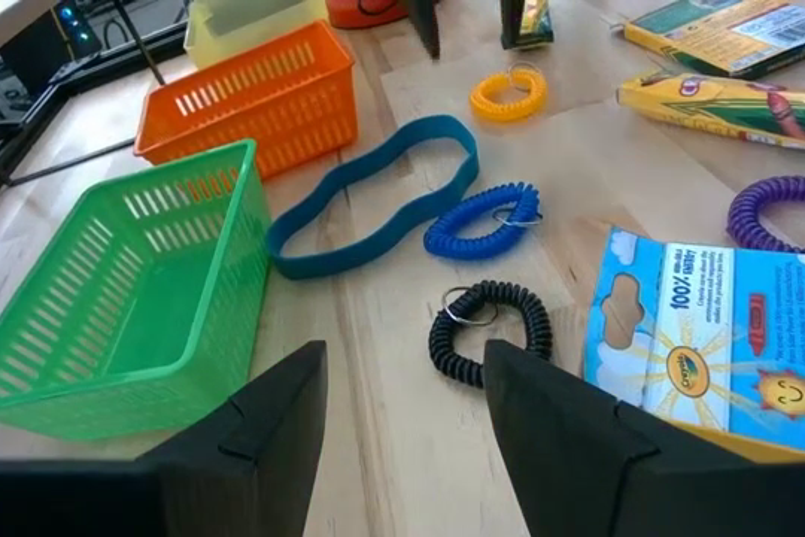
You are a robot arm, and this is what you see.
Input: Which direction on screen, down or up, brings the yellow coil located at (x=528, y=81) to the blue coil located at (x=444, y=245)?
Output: down
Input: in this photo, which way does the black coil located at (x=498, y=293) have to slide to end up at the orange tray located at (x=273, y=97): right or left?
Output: left
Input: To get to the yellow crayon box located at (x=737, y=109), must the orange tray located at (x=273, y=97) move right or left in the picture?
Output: right
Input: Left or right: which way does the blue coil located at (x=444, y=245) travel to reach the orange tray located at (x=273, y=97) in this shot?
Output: left
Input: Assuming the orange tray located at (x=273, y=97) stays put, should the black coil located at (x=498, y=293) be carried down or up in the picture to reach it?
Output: up
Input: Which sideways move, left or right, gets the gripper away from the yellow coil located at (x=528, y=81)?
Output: left
